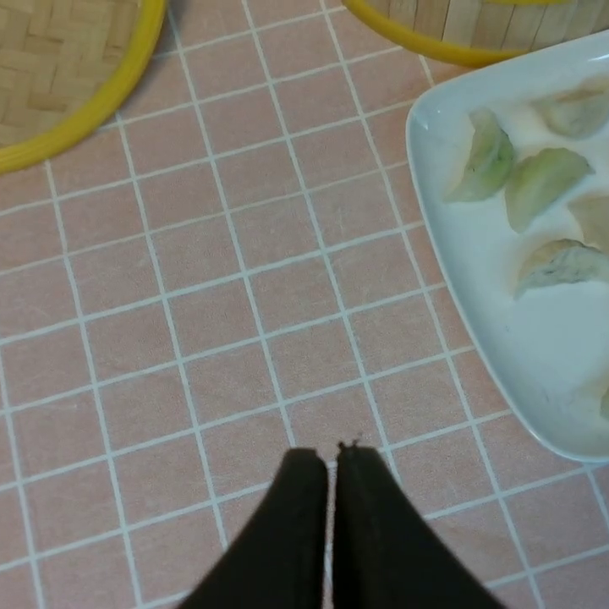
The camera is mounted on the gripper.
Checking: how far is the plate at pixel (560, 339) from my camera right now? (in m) About 0.410 m.
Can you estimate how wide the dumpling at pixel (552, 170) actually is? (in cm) About 2.9 cm.
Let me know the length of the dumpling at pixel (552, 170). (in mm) About 48 mm.
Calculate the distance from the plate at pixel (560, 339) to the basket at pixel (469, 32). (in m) About 0.186 m.
